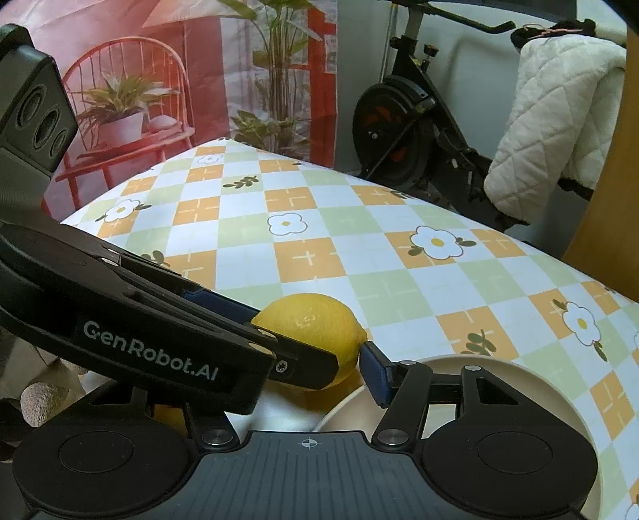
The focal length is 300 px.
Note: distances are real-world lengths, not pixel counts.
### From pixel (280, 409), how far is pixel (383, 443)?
12.5 centimeters

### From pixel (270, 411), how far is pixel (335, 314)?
7.5 centimeters

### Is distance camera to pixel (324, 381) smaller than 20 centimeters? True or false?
True

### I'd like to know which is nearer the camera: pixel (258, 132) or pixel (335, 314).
Pixel (335, 314)

